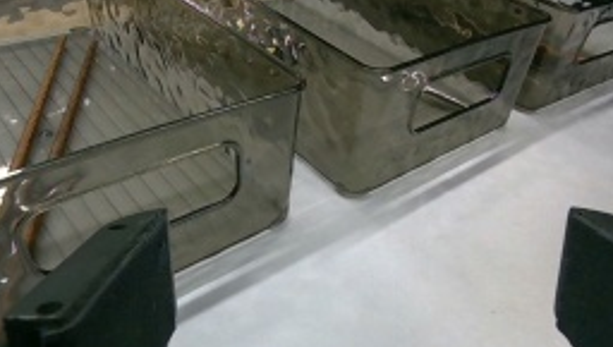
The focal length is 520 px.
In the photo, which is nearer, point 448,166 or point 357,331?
point 357,331

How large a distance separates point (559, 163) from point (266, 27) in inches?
7.83

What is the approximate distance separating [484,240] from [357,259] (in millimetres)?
69

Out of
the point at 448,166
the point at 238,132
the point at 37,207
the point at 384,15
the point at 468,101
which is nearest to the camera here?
the point at 37,207

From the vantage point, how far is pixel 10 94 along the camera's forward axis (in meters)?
0.326

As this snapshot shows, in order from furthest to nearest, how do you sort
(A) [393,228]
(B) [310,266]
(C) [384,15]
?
(C) [384,15], (A) [393,228], (B) [310,266]

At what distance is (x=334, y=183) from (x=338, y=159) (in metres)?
0.018

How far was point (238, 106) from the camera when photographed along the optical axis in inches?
7.73

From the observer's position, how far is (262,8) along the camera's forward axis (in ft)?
0.907

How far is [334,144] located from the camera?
0.270m

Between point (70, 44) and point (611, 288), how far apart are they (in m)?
0.389

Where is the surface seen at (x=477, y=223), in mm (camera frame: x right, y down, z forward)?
(91, 27, 271)

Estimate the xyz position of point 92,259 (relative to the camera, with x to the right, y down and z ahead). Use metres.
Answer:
(-0.032, 0.013, 0.079)

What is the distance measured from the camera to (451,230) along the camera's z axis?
10.43 inches

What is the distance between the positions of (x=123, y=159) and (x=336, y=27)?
32.0 cm

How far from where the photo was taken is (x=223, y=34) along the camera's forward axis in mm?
252

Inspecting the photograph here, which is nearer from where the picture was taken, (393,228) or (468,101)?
(393,228)

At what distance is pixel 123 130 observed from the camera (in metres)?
0.305

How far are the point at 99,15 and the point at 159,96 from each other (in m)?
0.092

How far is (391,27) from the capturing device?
42.3 centimetres

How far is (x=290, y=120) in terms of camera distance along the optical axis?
22.0 centimetres

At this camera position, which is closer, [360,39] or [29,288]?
[29,288]

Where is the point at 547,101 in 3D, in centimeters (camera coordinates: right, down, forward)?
(17.6, -5.2, 37.5)
